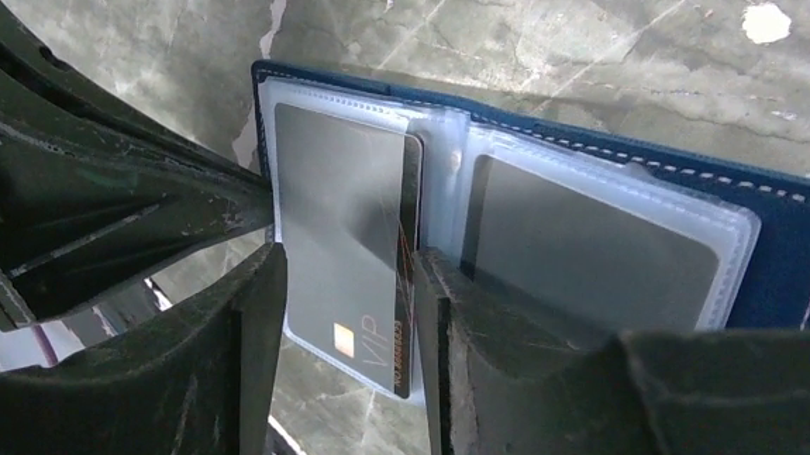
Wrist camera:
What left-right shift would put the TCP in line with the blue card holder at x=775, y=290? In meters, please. 0.079 m to the right, approximately.
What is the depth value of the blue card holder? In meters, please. 0.102 m from the camera.
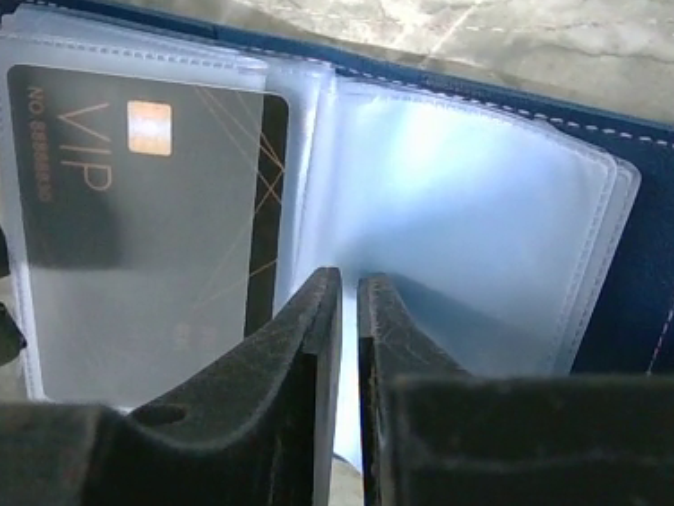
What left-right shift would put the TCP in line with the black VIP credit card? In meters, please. 0.043 m to the left, approximately.
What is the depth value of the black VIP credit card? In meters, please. 0.144 m from the camera.
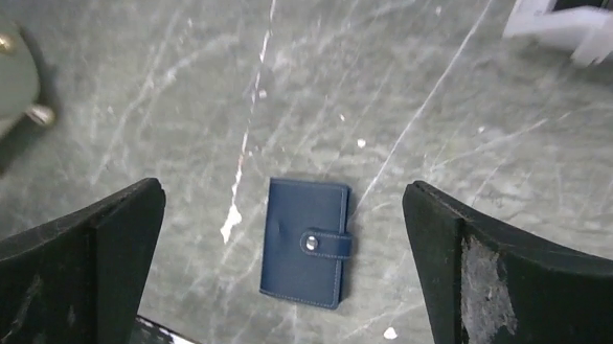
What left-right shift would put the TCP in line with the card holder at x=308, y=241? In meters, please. 0.011 m to the right, approximately.
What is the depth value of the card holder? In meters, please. 0.348 m from the camera.
